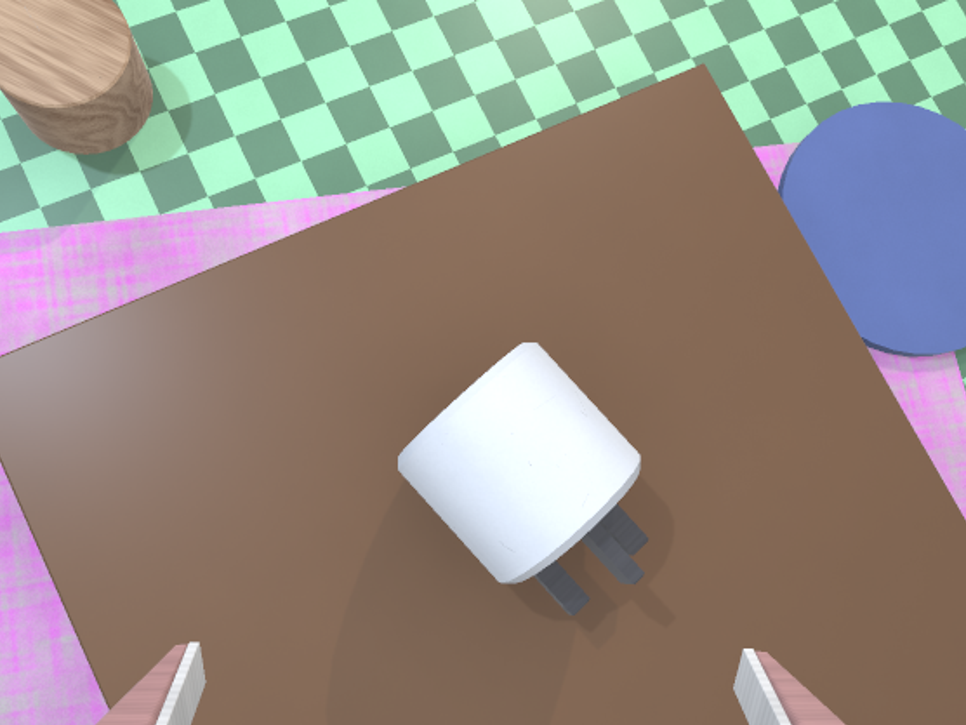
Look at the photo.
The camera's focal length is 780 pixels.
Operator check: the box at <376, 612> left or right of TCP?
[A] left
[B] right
A
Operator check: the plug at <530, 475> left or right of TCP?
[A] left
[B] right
B
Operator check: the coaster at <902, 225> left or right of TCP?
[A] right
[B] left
A
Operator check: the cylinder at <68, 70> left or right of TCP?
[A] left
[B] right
A
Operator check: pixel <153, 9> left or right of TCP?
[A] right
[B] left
B
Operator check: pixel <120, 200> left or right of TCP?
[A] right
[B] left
B
